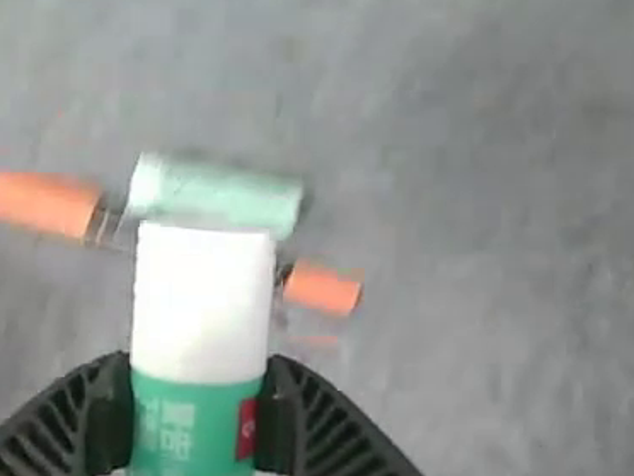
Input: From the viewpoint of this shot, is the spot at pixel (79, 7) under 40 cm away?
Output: yes
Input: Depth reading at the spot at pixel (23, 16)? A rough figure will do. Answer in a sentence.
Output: The camera is 30 cm from the spot at pixel (23, 16).
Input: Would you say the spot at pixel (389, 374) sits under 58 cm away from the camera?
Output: yes
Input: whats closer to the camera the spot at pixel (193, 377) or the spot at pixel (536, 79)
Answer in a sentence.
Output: The spot at pixel (193, 377) is closest.
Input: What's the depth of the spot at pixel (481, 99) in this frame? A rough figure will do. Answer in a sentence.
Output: Its depth is about 30 cm.
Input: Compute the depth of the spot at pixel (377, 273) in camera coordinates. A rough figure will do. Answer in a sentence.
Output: It's about 29 cm away.
